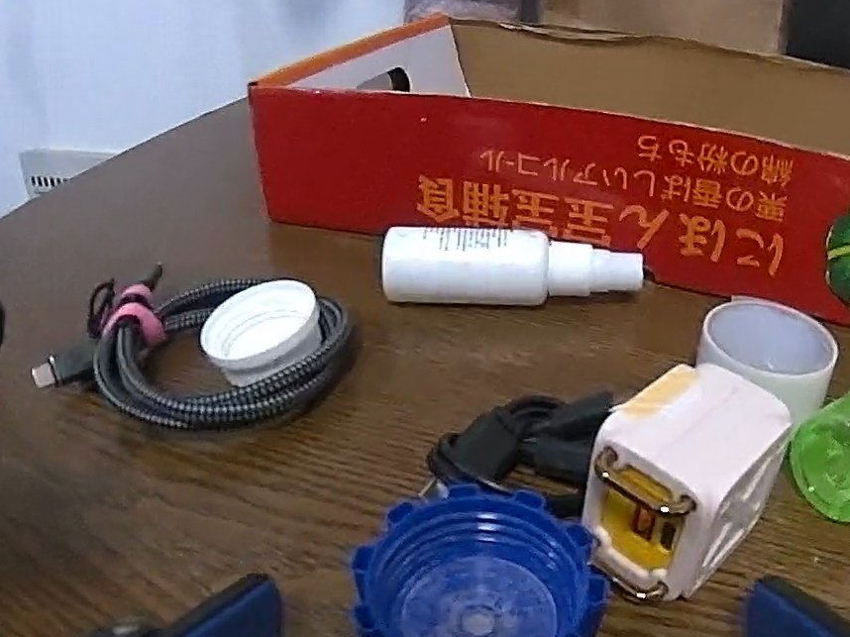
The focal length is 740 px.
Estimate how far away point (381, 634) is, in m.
0.138
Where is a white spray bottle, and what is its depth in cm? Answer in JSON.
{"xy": [497, 265], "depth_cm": 26.3}
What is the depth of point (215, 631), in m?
0.104
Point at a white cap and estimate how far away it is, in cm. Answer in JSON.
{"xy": [262, 330], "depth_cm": 23.1}
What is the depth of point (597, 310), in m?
0.279
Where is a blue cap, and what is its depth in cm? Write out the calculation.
Position in the image: (479, 605)
Edges: (354, 583), (607, 603)
Span in pixels = sqrt((607 - 354)^2 + (603 - 583)^2) = 254 px
Real span ≈ 5.2 cm
Depth = focal length * real span / span in pixels = 740 * 5.2 / 254 = 15.1 cm
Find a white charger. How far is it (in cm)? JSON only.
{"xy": [681, 486], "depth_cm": 15.2}
